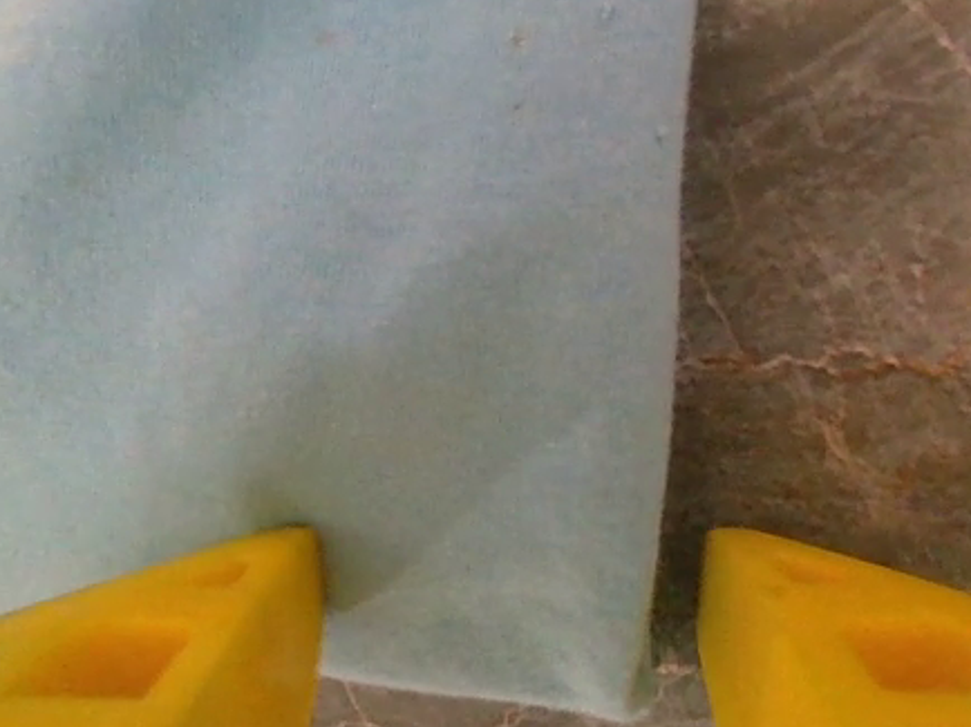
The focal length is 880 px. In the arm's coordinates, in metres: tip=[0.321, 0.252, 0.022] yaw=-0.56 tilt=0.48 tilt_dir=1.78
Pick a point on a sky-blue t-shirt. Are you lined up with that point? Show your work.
Sky-blue t-shirt: pixel (233, 155)
Going straight down, the gripper lands at: (516, 562)
Error right in the image ≈ -0.032 m
Error up in the image ≈ 0.044 m
Image right, in the arm's axes = (cos(yaw), sin(yaw)) = (cos(-0.56), sin(-0.56)) = (0.847, -0.531)
Image up, in the arm's axes = (-sin(yaw), cos(yaw)) = (0.531, 0.847)
Move = error right × image right + error up × image up = -0.032 × (0.847, -0.531) + 0.044 × (0.531, 0.847) = (-0.004, 0.054) m
Target = tip + move = (0.321, 0.252) + (-0.004, 0.054) = (0.317, 0.306) m
Length of the move = √((-0.004)² + 0.054²) = 0.054 m
Lined up (within 0.02 m)? 0.054 ≥ 0.02, so no
